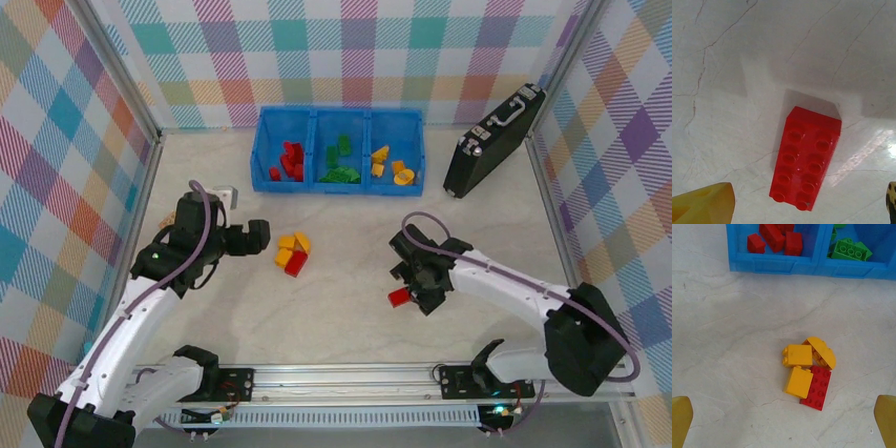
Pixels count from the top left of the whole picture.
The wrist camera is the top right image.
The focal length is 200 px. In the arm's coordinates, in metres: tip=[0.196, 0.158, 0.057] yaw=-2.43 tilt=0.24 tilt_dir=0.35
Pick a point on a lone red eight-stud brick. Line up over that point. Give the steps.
Lone red eight-stud brick: at (806, 156)
Going straight down, the gripper lands at: (820, 157)
Offset right in the picture ≈ -0.008 m
Offset up in the picture ≈ -0.001 m
Picture right, in the arm's axes = (cos(yaw), sin(yaw)) = (cos(-2.43), sin(-2.43)) = (-0.757, -0.653)
Picture up, in the arm's axes = (-sin(yaw), cos(yaw)) = (0.653, -0.757)
Move = offset right × picture right + offset up × picture up = -0.008 × (-0.757, -0.653) + (-0.001) × (0.653, -0.757) = (0.005, 0.006) m
New position = tip + move = (0.196, 0.158) + (0.005, 0.006) = (0.201, 0.164) m
Distance to move = √(0.005² + 0.006²) = 0.008 m
Lined up before moving (within 0.02 m)? 0.008 < 0.02, so yes
